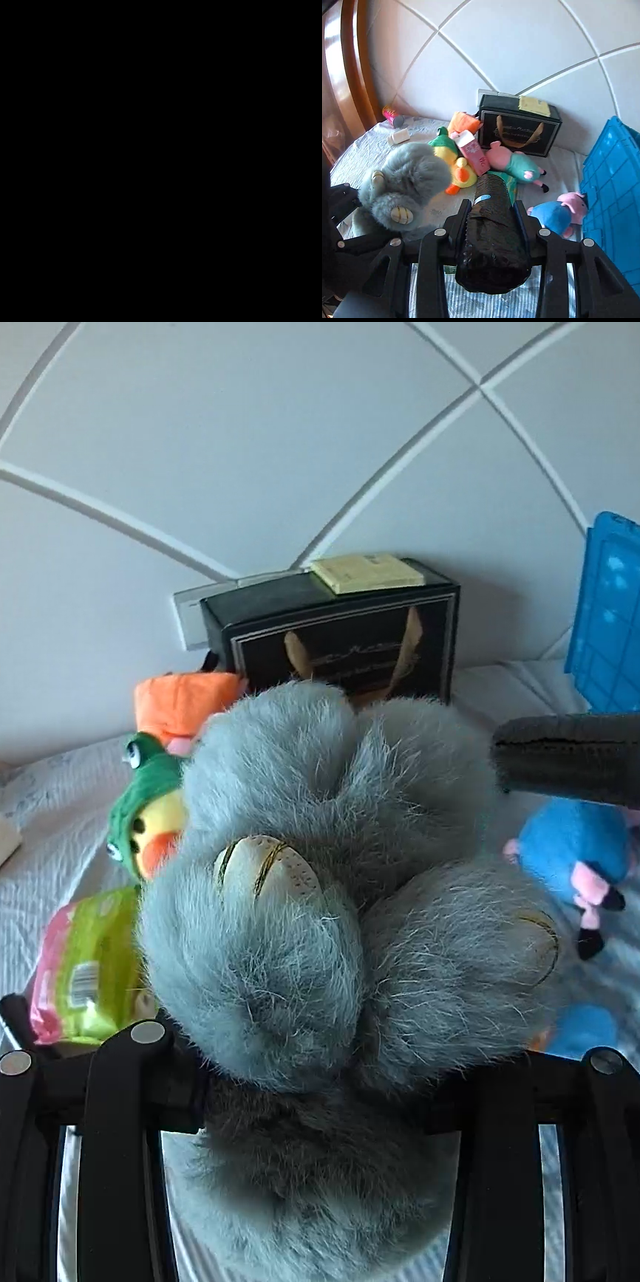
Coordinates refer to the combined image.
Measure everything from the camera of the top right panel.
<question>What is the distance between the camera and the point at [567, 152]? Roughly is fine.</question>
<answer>roughly 22 inches</answer>
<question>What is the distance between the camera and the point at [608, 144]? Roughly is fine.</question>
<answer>roughly 10 inches</answer>
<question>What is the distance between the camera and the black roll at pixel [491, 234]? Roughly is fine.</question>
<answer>roughly 3 inches</answer>
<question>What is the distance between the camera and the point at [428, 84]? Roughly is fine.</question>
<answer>roughly 23 inches</answer>
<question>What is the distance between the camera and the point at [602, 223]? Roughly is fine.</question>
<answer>roughly 9 inches</answer>
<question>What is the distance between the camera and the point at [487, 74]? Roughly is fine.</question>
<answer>roughly 20 inches</answer>
